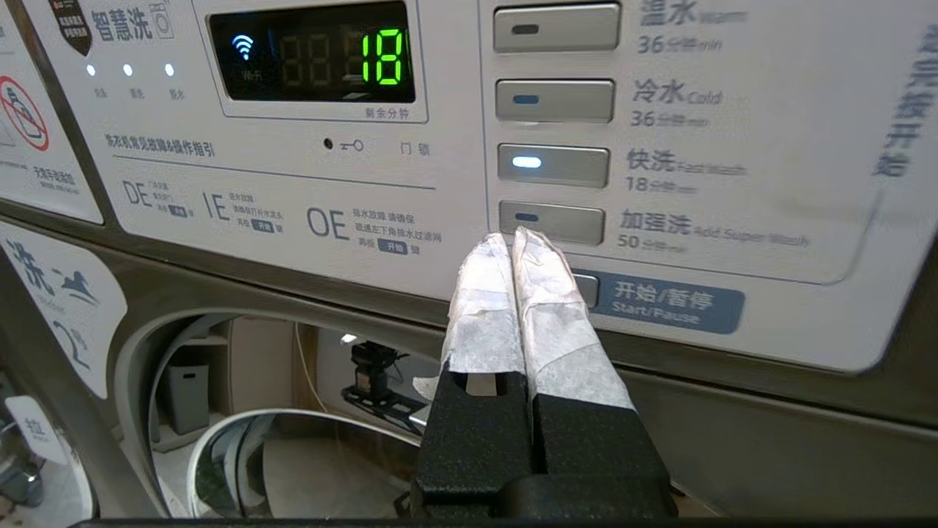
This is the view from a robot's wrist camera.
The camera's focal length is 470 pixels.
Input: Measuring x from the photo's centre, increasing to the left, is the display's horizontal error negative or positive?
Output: Positive
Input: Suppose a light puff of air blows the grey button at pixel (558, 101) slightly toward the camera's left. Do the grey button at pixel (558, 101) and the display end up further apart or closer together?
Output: Closer together
